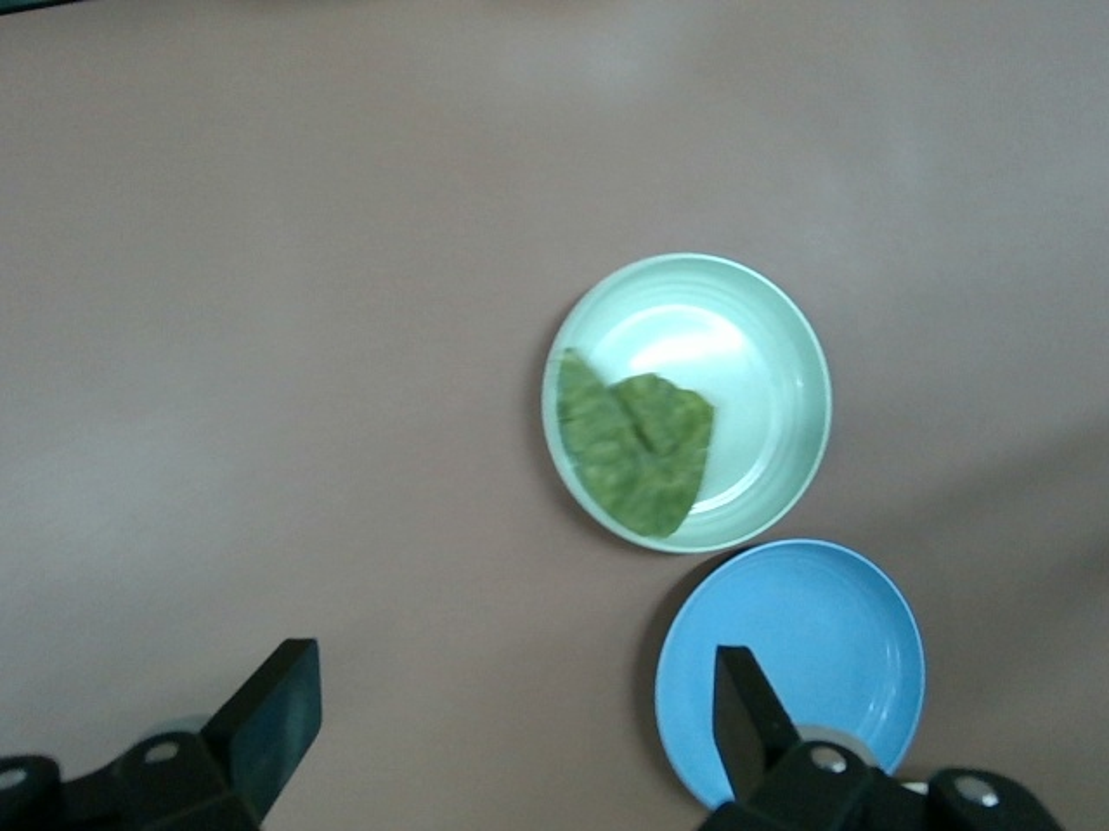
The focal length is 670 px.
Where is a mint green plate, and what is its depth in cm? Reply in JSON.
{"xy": [695, 319], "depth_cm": 48.3}
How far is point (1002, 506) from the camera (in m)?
0.531
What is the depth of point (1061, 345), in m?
0.544
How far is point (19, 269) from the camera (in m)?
0.408
